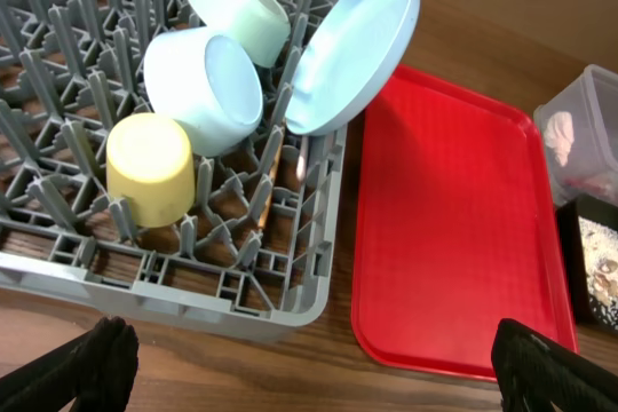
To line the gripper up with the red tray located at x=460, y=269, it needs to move 176 mm to the right.
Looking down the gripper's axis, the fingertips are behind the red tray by 300 mm.
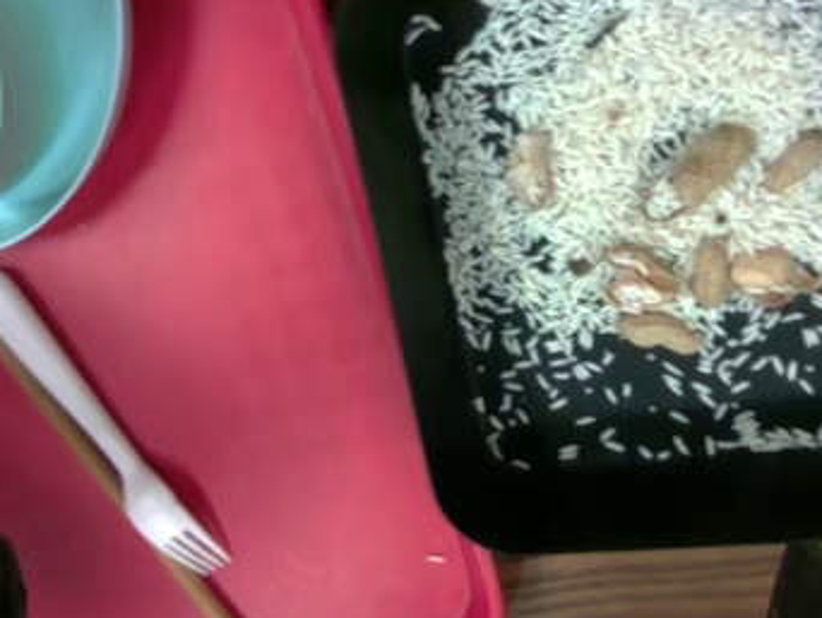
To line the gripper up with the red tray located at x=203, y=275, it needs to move 75 mm to the left.
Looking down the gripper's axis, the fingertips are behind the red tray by 201 mm.
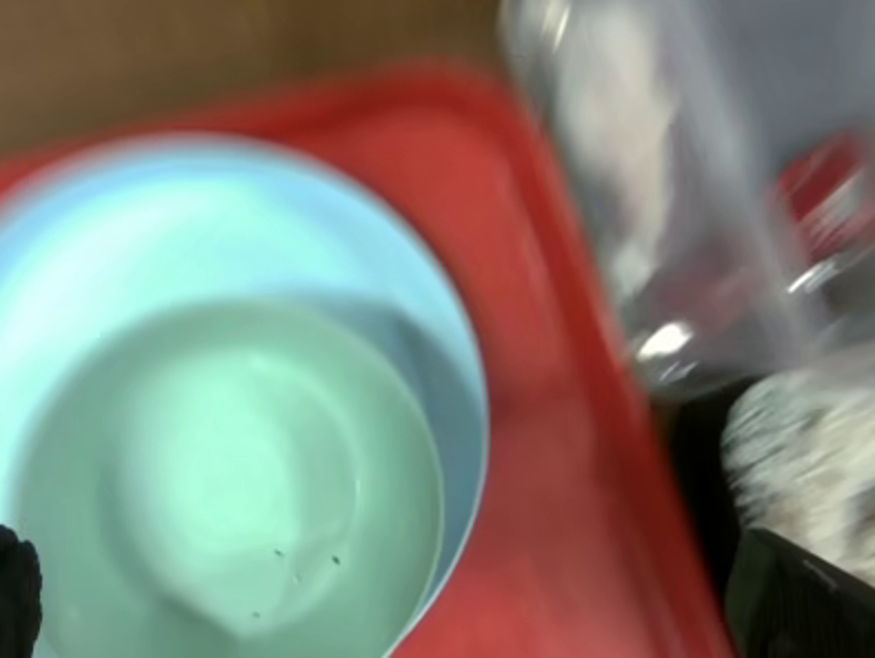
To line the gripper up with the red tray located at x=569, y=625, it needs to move 68 mm to the right.
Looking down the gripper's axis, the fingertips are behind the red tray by 116 mm.
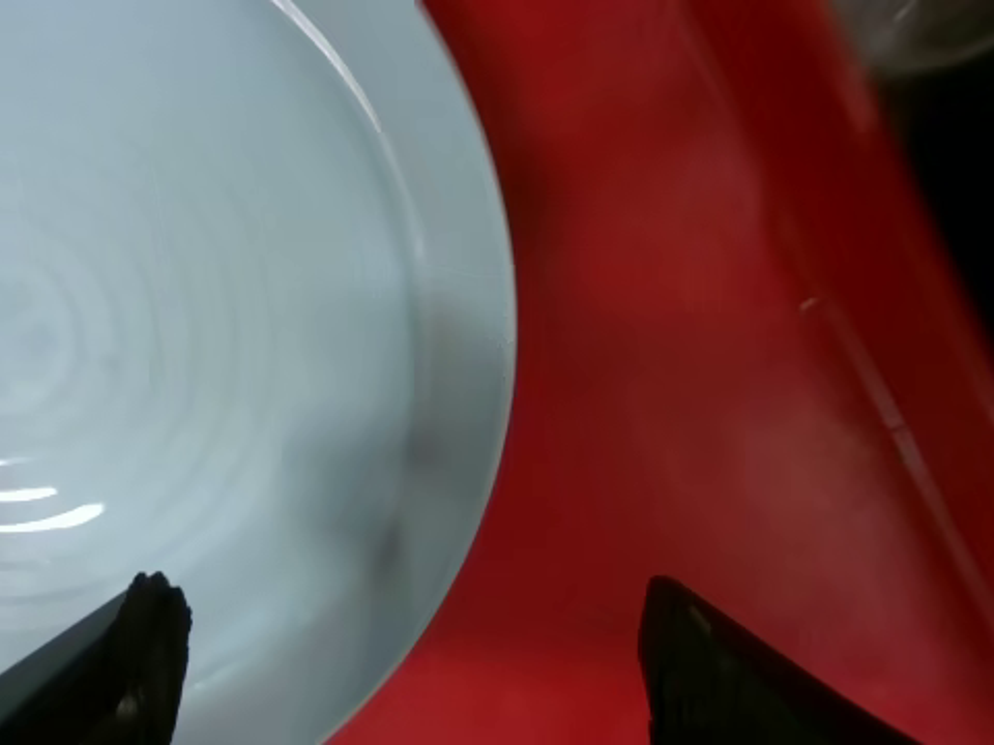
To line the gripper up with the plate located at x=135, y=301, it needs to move 51 mm to the left.
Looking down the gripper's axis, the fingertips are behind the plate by 47 mm.
